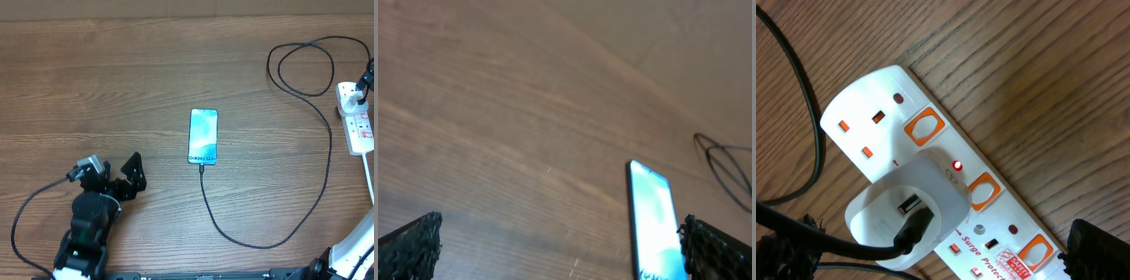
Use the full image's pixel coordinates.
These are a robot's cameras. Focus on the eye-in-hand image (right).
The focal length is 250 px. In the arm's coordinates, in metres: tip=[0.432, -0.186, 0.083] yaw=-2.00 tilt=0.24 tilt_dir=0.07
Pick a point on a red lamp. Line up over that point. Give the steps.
Red lamp: at (957, 165)
Spot straight below the gripper: (955, 192)
Offset right in the picture ≈ -0.001 m
Offset up in the picture ≈ 0.004 m
Picture right, in the arm's axes = (cos(yaw), sin(yaw)) = (cos(-2.00), sin(-2.00)) = (-0.416, -0.909)
Picture up, in the arm's axes = (-sin(yaw), cos(yaw)) = (0.909, -0.416)
Move = offset right × picture right + offset up × picture up = -0.001 × (-0.416, -0.909) + 0.004 × (0.909, -0.416) = (0.004, -0.001) m
New position = tip + move = (0.432, -0.186) + (0.004, -0.001) = (0.436, -0.187) m
Distance to move = √(0.004² + (-0.001)²) = 0.004 m
Lined up before moving (within 0.02 m)? 0.004 < 0.02, so yes
